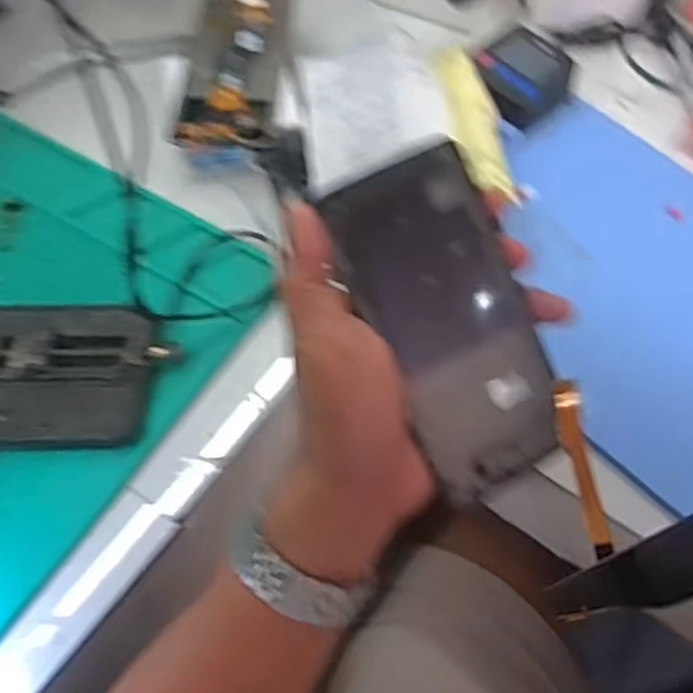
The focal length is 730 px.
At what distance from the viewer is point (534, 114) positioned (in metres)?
0.52

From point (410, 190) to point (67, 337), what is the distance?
0.25 m

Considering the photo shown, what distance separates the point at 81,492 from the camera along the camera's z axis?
439 mm

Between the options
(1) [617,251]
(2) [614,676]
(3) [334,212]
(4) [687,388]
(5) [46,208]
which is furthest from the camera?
(2) [614,676]

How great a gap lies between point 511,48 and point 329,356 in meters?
0.36

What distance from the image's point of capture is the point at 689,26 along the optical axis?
55.4cm

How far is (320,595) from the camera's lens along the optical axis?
1.078 feet

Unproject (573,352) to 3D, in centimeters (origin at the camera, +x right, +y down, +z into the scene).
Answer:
(15.1, 0.4, 46.3)

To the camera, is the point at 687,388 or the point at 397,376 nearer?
the point at 397,376

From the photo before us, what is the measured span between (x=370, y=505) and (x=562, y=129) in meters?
0.34

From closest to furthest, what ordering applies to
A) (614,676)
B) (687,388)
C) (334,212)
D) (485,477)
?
(334,212) < (485,477) < (687,388) < (614,676)

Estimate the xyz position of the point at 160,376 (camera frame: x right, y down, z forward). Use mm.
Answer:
(-108, 17, 461)

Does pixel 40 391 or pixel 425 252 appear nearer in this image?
pixel 425 252

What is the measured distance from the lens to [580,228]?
0.49 m

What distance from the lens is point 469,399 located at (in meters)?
0.33

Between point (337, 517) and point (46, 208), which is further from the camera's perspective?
point (46, 208)

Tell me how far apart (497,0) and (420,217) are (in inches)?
14.17

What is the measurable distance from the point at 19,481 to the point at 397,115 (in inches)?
12.69

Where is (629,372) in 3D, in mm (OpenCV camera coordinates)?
(183, 17, 448)

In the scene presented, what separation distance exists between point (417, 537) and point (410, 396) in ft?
1.06

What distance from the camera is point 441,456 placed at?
33.4 centimetres

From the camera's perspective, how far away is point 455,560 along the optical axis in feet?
1.98

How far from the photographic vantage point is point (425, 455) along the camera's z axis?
331 millimetres
